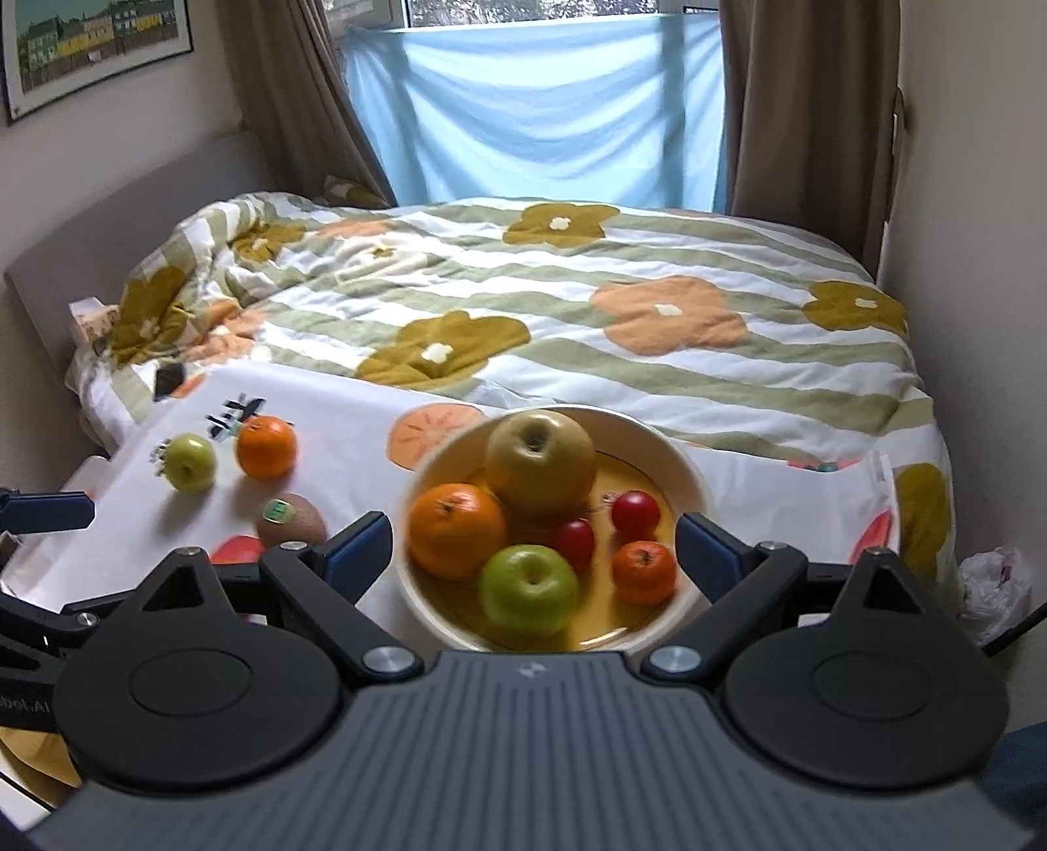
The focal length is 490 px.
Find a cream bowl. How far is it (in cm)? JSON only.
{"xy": [688, 469], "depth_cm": 30.4}
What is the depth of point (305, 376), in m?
0.48
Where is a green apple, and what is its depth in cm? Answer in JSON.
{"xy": [529, 589], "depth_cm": 23.2}
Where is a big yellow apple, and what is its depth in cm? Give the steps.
Pixel: (539, 461)
Edge pixels: (483, 463), (597, 469)
Size in pixels = √((597 - 483)² + (469 - 463)²) = 114 px
Physical size ≈ 7.1 cm
Depth = focal length × physical size / size in pixels = 490 × 7.1 / 114 = 30.5 cm
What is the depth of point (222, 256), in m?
1.07
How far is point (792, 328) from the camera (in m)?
0.77
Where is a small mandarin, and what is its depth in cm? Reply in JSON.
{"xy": [644, 571], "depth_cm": 25.0}
